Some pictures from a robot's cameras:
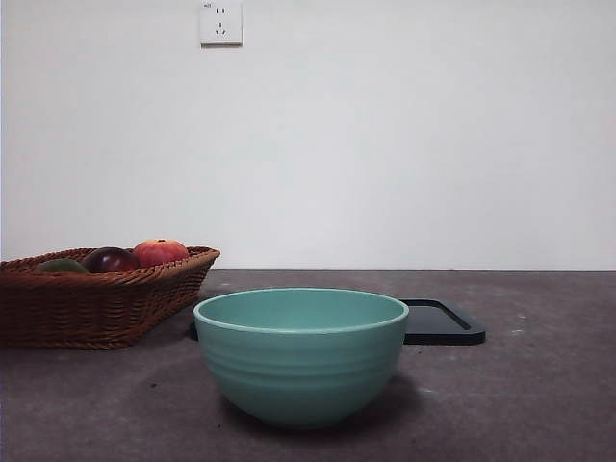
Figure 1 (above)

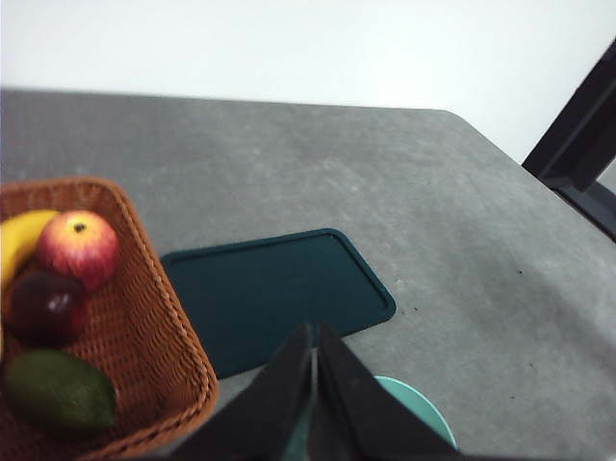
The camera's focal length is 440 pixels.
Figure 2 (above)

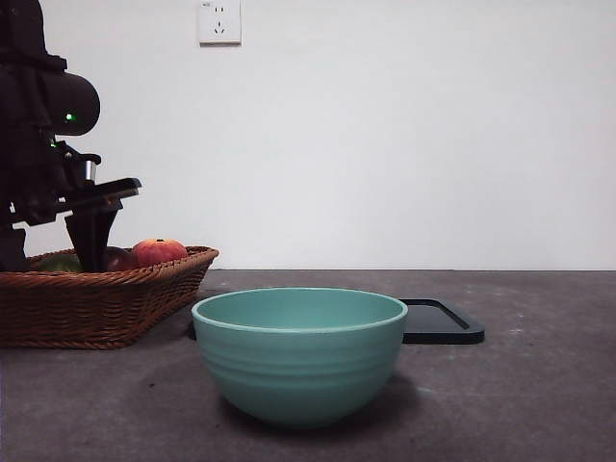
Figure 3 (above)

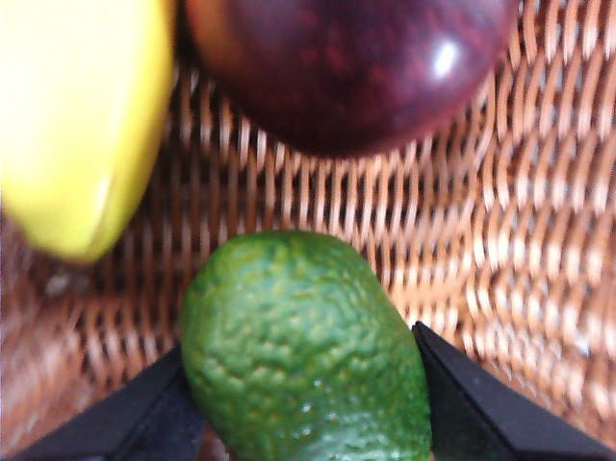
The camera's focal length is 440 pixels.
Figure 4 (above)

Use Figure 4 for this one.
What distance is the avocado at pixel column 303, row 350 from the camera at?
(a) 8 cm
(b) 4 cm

a

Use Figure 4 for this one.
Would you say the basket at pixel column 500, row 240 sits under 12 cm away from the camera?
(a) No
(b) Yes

a

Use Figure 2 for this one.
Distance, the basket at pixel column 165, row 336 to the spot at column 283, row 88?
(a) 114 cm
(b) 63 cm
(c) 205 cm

b

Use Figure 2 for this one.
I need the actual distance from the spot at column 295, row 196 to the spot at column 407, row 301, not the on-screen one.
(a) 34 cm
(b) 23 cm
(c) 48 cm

b

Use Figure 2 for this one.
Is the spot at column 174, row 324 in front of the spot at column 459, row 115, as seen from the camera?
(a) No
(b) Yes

b

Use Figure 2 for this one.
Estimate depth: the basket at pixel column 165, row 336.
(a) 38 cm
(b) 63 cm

a

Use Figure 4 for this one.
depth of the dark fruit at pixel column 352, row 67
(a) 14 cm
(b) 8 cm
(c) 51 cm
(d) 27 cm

b

